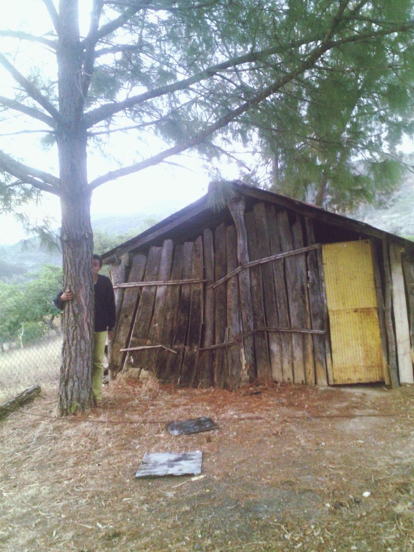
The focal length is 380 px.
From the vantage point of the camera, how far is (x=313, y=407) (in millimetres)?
4946

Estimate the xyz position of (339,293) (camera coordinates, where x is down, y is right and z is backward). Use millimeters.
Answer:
(285, 2121, -6047)

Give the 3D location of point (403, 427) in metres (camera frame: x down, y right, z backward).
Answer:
(1.64, 2.12, -4.10)

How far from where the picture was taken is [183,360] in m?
6.50

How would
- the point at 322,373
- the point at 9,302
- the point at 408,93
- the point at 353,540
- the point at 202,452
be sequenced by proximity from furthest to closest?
the point at 9,302 → the point at 322,373 → the point at 408,93 → the point at 202,452 → the point at 353,540

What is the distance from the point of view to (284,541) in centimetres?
232

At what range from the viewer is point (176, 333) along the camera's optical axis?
21.6ft

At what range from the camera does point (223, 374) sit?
20.5 feet

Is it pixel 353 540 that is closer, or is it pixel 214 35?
pixel 353 540

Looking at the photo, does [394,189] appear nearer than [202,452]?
No

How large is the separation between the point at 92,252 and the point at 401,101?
4165 millimetres

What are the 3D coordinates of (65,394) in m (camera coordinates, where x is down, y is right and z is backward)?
(1.44, -1.71, -4.64)

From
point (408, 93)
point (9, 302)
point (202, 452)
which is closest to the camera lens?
point (202, 452)

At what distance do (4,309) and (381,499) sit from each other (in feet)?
34.3

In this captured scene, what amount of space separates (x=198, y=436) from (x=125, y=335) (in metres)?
3.06

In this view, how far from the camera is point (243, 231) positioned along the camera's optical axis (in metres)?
6.40

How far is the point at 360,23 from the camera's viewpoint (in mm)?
3837

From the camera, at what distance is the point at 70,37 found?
461 cm

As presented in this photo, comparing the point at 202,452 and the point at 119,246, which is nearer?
the point at 202,452

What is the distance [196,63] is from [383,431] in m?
4.52

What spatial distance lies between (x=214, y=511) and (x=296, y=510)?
0.57 meters

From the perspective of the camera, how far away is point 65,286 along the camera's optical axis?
182 inches

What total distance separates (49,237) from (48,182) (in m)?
0.73
